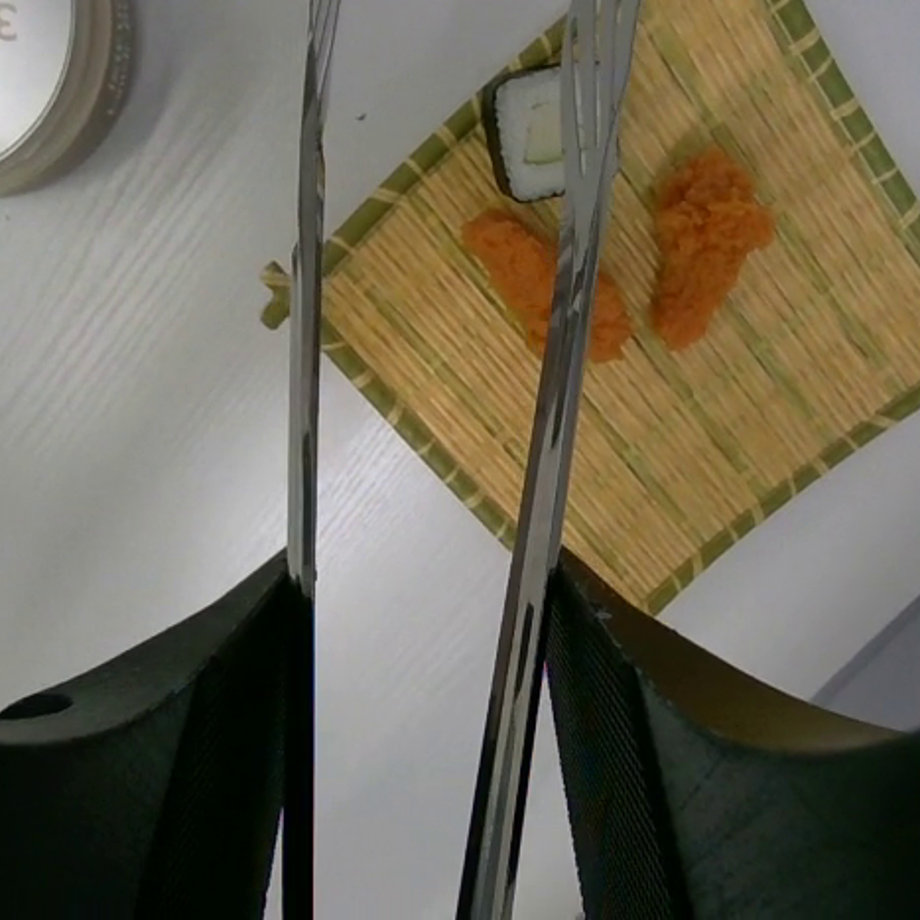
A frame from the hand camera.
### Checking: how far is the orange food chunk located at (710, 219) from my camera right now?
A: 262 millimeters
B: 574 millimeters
A

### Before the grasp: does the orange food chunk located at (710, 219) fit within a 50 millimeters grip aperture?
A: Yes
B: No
A

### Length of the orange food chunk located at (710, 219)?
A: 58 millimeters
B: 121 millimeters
A

